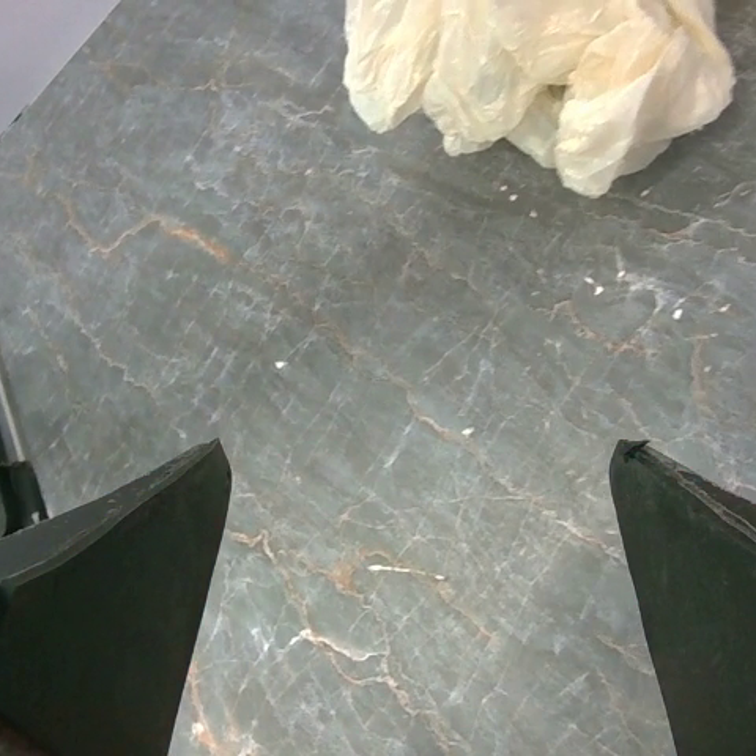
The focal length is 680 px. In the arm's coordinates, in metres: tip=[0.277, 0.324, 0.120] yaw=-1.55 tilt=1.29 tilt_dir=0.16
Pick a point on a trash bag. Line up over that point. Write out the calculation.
Trash bag: at (583, 79)
Going straight down, the gripper lands at: (554, 529)
Error right in the image ≈ 0.037 m
Error up in the image ≈ 0.131 m
Image right, in the arm's axes = (cos(yaw), sin(yaw)) = (cos(-1.55), sin(-1.55)) = (0.021, -1.000)
Image up, in the arm's axes = (-sin(yaw), cos(yaw)) = (1.000, 0.021)
Move = error right · image right + error up · image up = 0.037 · (0.021, -1.000) + 0.131 · (1.000, 0.021) = (0.132, -0.034) m
New position = tip + move = (0.277, 0.324) + (0.132, -0.034) = (0.409, 0.290) m
Length of the move = √(0.132² + (-0.034)²) = 0.136 m
Lined up before moving (within 0.02 m)? 0.136 ≥ 0.02, so no
